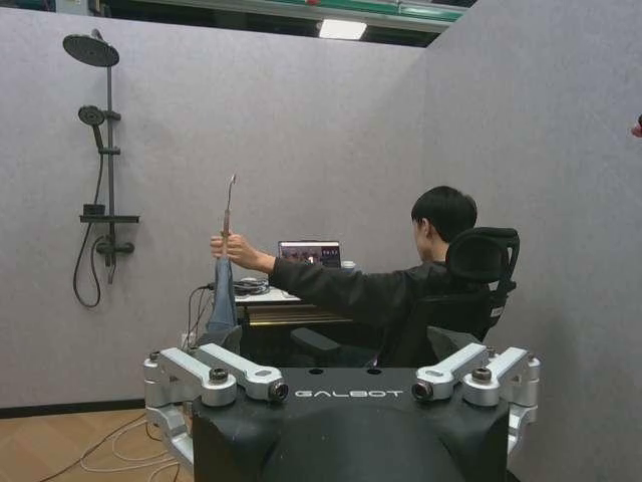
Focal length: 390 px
<question>Of the two, point 95,411 and point 577,321, which is closest to the camera? Use a full sentence.</question>
<answer>Of point 95,411 and point 577,321, the shallower in depth is point 577,321.</answer>
<question>Please tell me the depth of point 444,315 as seen from the camera. Tell me briefly.</question>
<answer>The depth at point 444,315 is 1.08 m.</answer>
<question>what is distance of point 389,215 to the camera
Tell me briefly.</question>
<answer>Point 389,215 lies at roughly 2.48 m from the camera.</answer>
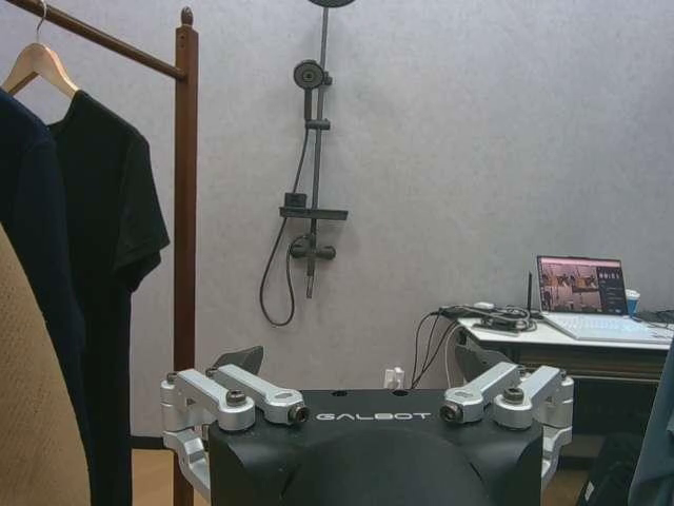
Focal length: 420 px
<question>Of the two, point 458,159 and point 26,120, which is closest to the camera? Use a full sentence.</question>
<answer>Of point 458,159 and point 26,120, the shallower in depth is point 26,120.</answer>
<question>Please tell me the depth of point 608,43 as seen from the camera. Tell me briefly.</question>
<answer>The depth at point 608,43 is 1.73 m.</answer>
<question>what is distance of point 373,320 to the camera
Tell me briefly.</question>
<answer>Point 373,320 lies at roughly 1.85 m from the camera.</answer>
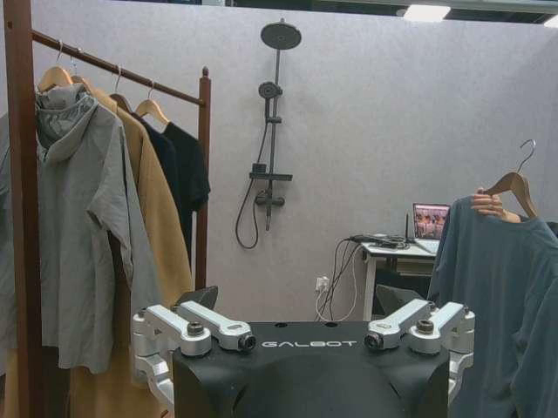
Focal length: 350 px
<question>Please tell me the depth of point 349,221 as seen from the camera. Tell me briefly.</question>
<answer>The depth at point 349,221 is 2.33 m.</answer>
<question>what is distance of point 91,175 to the camera
Tell me briefly.</question>
<answer>Point 91,175 lies at roughly 0.81 m from the camera.</answer>
